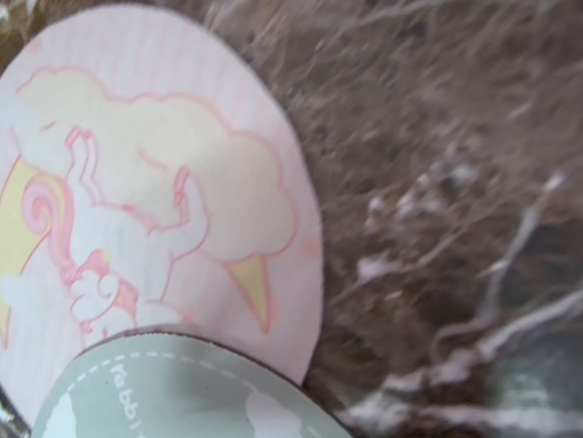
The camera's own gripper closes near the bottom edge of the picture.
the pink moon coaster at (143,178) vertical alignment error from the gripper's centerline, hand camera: 54 millimetres up
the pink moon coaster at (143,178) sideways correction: 46 millimetres to the left
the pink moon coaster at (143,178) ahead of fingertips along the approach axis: 57 millimetres
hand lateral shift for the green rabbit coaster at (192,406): 26 millimetres to the left
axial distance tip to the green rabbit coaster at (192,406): 19 millimetres
